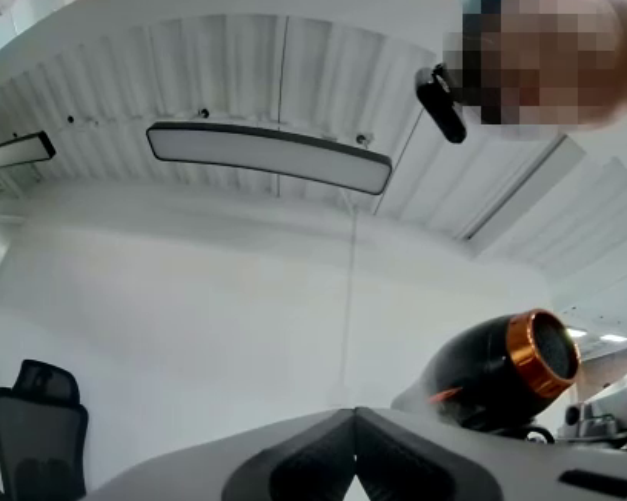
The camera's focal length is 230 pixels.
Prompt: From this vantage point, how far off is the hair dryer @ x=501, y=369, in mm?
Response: Estimated at 109 mm.

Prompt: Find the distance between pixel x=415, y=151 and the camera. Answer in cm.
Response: Around 124.3 cm.

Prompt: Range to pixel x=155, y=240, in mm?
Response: 1426 mm or so.

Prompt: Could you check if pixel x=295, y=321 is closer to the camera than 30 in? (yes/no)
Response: no

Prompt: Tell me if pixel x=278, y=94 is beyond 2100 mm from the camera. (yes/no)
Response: no

